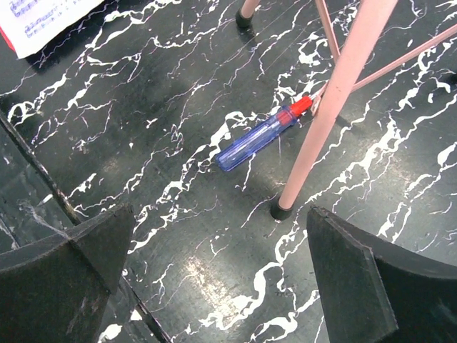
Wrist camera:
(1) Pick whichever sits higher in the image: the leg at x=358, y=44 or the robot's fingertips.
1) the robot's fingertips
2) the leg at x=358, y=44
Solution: 2
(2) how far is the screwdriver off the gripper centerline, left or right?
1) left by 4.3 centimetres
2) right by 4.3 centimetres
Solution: 2
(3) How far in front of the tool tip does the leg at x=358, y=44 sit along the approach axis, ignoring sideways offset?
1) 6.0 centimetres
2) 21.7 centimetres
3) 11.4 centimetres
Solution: 1
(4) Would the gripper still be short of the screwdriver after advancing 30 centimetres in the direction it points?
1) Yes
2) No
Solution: 2
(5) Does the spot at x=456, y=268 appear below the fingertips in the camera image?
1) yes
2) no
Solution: 1
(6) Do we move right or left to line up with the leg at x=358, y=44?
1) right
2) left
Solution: 1
